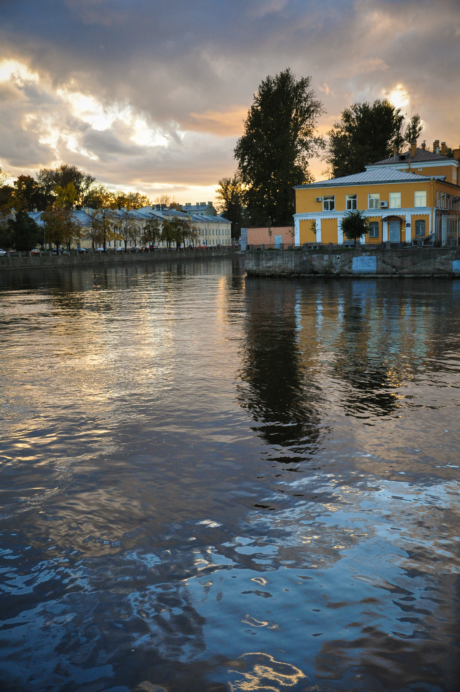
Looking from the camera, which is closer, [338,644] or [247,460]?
[338,644]

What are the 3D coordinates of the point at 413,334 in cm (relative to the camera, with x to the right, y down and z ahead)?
(428, -27, 1343)

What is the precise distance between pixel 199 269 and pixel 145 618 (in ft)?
190

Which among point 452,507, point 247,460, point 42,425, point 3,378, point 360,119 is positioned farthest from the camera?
point 360,119

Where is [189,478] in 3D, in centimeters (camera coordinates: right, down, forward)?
(-37, 122, 531)

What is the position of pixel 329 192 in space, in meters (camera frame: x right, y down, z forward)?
(9.43, -14.57, 54.59)

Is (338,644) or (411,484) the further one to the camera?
(411,484)

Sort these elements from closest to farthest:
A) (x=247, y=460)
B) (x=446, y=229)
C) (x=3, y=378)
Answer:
(x=247, y=460) → (x=3, y=378) → (x=446, y=229)

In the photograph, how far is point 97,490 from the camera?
511 centimetres

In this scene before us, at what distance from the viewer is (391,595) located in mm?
3578

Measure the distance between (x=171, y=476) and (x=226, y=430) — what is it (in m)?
1.42

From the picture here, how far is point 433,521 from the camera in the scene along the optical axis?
446cm

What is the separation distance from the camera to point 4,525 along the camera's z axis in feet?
14.8

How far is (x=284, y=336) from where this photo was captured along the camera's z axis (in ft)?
45.0

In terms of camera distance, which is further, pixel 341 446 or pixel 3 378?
pixel 3 378

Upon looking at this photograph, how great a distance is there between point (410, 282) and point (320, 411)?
28519mm

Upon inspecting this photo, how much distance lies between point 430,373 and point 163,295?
1959cm

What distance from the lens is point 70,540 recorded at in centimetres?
427

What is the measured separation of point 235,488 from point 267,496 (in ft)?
1.01

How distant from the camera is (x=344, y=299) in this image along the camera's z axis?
23.3 meters

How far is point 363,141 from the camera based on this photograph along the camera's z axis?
73625mm

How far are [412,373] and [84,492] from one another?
6213 mm

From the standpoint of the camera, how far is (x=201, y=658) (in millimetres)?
3084
